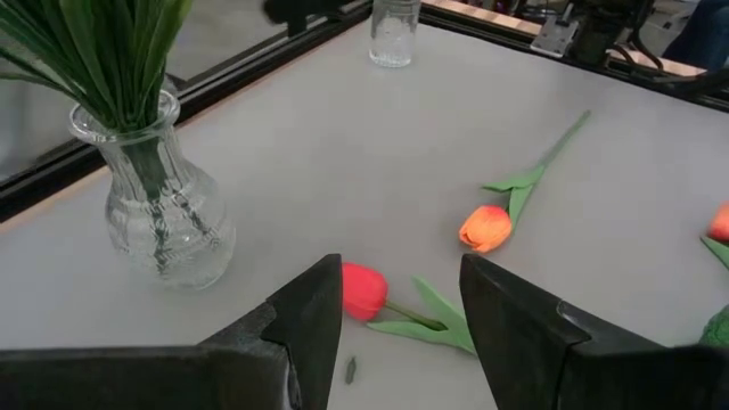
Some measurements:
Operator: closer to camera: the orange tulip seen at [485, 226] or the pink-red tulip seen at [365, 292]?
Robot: The pink-red tulip
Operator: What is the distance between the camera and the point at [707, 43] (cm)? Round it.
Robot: 172 cm
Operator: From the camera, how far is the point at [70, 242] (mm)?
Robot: 289 mm
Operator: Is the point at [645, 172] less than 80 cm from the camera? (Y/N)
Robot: Y
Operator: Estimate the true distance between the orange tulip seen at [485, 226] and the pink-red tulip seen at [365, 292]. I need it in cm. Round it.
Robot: 12 cm
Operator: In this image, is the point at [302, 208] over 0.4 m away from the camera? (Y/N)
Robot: N
